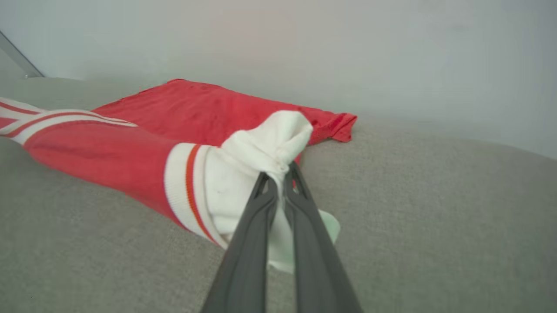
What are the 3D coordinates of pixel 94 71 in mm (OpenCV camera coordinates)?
(-475, -216, 532)

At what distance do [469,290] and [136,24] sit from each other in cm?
61.2

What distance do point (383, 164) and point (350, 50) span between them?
0.723 feet

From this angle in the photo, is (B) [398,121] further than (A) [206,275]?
Yes

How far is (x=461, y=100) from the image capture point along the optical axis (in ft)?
1.202

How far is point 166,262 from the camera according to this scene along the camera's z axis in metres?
0.170

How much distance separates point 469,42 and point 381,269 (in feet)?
1.161

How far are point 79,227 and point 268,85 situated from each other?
0.370 meters

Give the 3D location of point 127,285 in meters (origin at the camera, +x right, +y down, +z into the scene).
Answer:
(-0.116, 0.103, 0.159)

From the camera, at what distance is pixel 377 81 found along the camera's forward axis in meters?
0.382

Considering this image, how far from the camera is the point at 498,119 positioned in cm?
37.4

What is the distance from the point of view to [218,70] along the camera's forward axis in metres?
0.442

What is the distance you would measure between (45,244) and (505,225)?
1.413ft

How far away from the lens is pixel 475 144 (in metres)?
0.266

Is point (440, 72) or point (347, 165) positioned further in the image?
point (440, 72)

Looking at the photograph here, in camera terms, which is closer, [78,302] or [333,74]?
[78,302]

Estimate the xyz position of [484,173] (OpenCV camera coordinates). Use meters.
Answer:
(0.239, 0.023, 0.233)

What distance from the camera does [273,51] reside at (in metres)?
0.384

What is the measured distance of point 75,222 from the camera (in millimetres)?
192

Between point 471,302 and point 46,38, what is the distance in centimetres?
89.0

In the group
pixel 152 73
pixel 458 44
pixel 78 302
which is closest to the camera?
pixel 78 302

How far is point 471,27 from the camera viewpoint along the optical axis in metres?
0.285

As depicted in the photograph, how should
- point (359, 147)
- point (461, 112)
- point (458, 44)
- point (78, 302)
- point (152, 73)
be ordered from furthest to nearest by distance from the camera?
point (152, 73) → point (461, 112) → point (458, 44) → point (359, 147) → point (78, 302)
